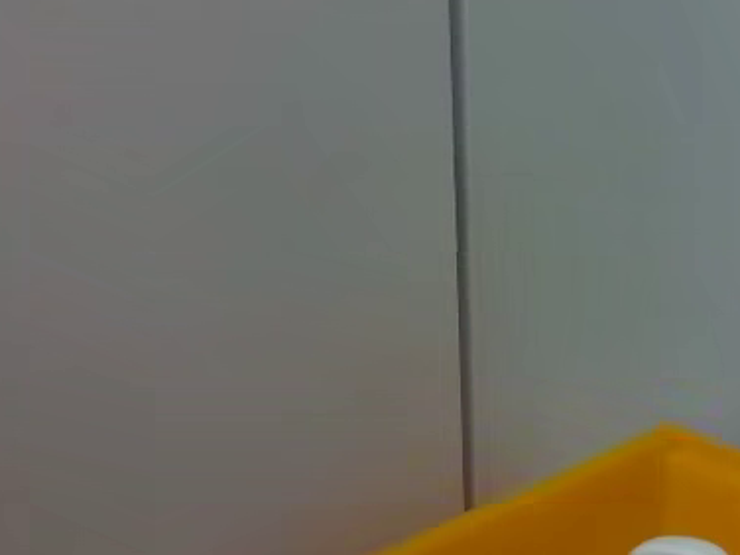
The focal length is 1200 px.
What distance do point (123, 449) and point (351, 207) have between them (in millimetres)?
101

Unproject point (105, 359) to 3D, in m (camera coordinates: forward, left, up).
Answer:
(0.325, 0.071, -0.022)

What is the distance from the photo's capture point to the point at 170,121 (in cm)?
32.4

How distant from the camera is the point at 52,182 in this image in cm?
30.4

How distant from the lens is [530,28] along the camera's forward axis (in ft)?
1.382

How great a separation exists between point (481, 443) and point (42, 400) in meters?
0.183

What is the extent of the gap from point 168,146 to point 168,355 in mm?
59

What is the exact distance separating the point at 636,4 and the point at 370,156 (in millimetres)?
153

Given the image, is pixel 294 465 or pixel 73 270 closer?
pixel 73 270

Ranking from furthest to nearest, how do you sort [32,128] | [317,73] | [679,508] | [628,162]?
[628,162]
[679,508]
[317,73]
[32,128]

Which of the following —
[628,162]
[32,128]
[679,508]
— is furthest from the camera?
[628,162]

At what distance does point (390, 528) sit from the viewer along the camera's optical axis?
419mm

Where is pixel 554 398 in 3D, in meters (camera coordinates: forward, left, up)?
(0.474, -0.073, -0.048)

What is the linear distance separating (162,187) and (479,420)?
16.9 cm

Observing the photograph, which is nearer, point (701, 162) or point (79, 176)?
point (79, 176)

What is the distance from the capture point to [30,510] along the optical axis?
321mm

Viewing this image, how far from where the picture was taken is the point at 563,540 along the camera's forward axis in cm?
38.4

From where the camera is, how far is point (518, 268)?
1.449ft

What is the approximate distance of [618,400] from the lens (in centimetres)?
51.0

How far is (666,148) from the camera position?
1.639 ft

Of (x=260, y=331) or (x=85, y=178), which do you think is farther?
(x=260, y=331)

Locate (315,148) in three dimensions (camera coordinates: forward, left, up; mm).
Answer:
(361, 16, 39)

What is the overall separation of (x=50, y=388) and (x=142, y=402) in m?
0.029
